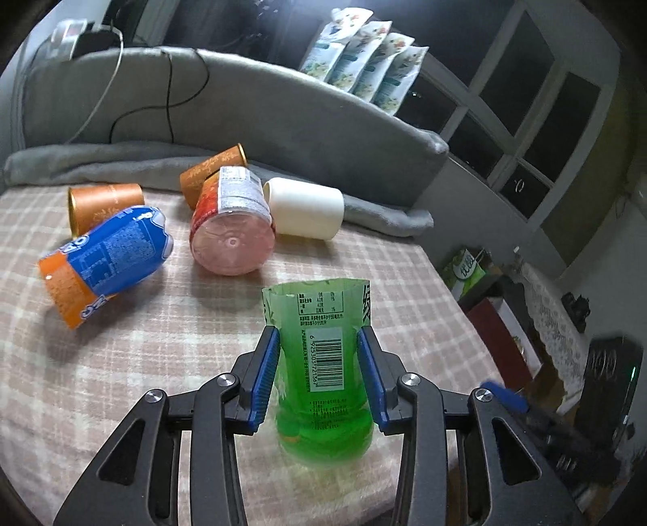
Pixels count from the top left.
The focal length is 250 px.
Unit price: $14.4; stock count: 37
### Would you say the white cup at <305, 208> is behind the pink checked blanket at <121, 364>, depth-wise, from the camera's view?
yep

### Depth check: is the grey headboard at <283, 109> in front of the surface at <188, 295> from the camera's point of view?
nope

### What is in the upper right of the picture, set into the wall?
It is a window with white frames and dark panes.

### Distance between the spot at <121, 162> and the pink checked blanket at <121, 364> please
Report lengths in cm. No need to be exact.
28 cm

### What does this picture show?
A black gripper with blue pads reaches toward a green bottle on a checked cloth, with several cups and containers lying behind it and a window in the background.

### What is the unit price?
$14.4

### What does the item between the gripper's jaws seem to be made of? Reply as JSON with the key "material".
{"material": "plastic"}

